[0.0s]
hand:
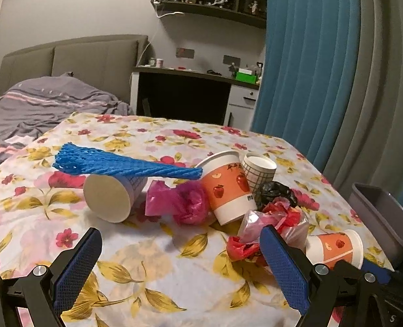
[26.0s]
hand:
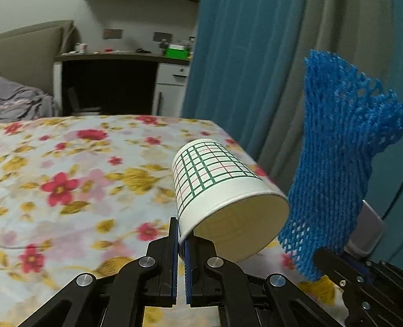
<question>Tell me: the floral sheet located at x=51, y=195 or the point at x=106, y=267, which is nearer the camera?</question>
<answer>the point at x=106, y=267</answer>
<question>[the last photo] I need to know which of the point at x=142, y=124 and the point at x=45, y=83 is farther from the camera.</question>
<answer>the point at x=45, y=83</answer>
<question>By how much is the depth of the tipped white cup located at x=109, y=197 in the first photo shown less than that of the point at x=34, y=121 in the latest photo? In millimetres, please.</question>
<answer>219 mm</answer>
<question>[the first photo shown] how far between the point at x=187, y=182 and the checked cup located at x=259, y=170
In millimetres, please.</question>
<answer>around 98 mm</answer>
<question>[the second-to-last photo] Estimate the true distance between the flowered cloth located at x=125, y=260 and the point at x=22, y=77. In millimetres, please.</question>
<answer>around 2259 mm</answer>
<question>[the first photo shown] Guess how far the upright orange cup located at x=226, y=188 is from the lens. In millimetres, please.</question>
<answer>around 232 mm</answer>
